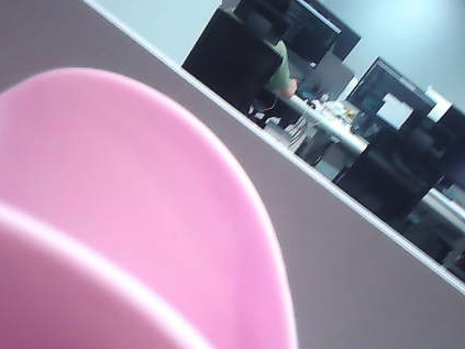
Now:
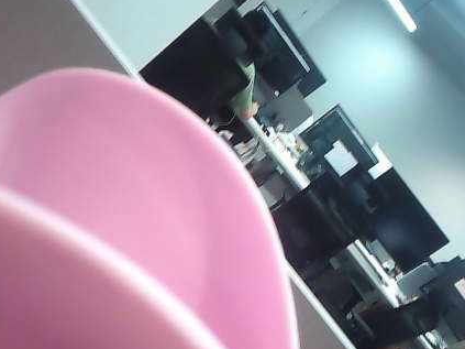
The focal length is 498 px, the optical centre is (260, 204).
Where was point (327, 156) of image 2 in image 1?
[379, 113]
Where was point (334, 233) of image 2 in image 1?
[407, 188]
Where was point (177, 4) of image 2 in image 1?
[193, 1]
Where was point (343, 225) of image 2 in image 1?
[414, 177]
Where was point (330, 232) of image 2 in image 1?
[402, 188]
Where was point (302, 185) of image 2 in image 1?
[361, 148]
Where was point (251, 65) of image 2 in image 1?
[280, 42]
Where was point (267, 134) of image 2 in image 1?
[314, 108]
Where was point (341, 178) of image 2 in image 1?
[400, 131]
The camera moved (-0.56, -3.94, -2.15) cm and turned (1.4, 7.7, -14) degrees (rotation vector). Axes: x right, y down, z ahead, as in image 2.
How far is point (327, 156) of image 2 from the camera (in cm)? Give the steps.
In image 1: (379, 113)
Lens distortion: small
With the camera's turn undone = (379, 113) rotated by (-1.4, -7.7, 14) degrees = (327, 150)
Shift in y = 150 - 156 = -6 px, too small to triangulate
Depth ~ 345.3 cm
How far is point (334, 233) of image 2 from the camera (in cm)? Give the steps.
In image 1: (407, 188)
Lens distortion: small
With the camera's turn undone = (407, 188) rotated by (-1.4, -7.7, 14) degrees = (335, 227)
Shift in y = 227 - 233 = -6 px, too small to triangulate
Depth ~ 314.7 cm
